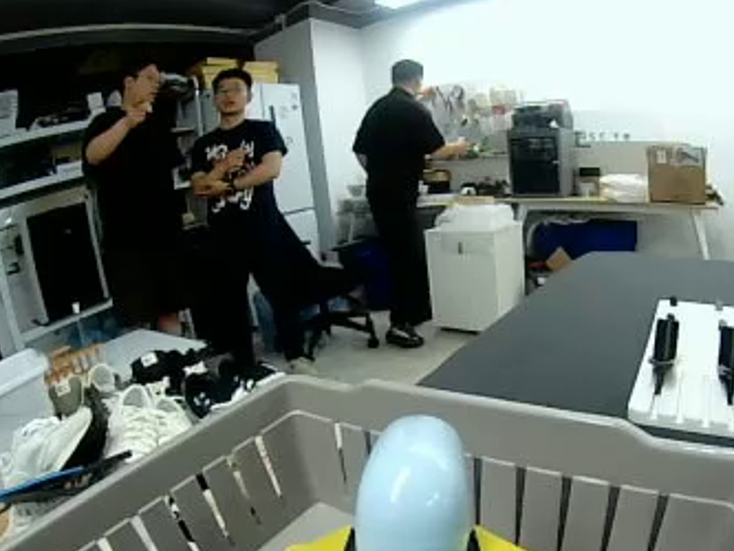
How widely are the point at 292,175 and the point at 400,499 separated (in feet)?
12.271

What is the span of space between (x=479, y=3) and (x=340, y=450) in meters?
4.000

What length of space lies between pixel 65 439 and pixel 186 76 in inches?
132.55

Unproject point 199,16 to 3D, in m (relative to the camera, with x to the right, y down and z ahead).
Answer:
(-1.485, -2.296, 3.418)

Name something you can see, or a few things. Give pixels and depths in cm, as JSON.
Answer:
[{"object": "pale blue earbud case", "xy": [411, 532], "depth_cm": 7.9}]

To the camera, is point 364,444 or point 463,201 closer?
point 364,444

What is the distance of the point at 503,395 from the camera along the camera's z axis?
0.354 m

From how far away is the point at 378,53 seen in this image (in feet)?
13.221

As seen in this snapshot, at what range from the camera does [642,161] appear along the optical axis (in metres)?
2.774

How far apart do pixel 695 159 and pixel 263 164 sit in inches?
88.74

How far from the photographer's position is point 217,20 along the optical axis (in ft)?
11.840

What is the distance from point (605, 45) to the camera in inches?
109.71

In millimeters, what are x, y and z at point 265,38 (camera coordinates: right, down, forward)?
(-1008, -2302, 4000)

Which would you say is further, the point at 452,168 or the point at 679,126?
the point at 452,168

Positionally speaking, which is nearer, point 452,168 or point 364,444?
point 364,444

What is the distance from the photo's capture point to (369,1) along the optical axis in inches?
145.30

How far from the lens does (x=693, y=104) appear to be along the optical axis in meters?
2.468

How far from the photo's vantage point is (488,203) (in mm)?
2701
